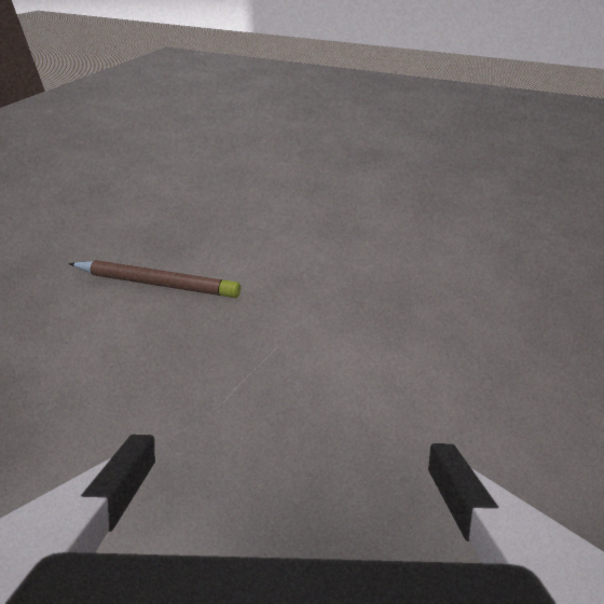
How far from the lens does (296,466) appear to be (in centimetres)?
17.4

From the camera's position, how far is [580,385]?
0.21 metres

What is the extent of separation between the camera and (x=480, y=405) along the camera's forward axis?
199mm

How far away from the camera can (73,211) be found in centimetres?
31.7

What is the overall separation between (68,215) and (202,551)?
0.27m

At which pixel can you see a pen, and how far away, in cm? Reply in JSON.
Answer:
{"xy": [161, 277], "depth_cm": 24.9}

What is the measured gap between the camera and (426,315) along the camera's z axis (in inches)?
9.61

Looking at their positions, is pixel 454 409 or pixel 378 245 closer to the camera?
pixel 454 409

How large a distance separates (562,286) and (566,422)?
0.359 feet

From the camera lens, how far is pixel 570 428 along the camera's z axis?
19.1cm

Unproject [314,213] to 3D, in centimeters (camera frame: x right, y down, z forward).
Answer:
(1.0, -7.1, 32.6)

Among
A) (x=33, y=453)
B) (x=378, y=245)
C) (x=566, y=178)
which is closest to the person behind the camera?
(x=33, y=453)

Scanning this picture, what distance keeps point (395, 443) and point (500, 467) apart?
0.04 m

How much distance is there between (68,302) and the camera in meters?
0.24

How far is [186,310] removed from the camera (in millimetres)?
242

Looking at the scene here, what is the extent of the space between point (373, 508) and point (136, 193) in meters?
0.30

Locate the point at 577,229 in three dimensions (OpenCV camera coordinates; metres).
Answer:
(0.214, -0.057, 0.320)

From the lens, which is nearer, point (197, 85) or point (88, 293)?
point (88, 293)
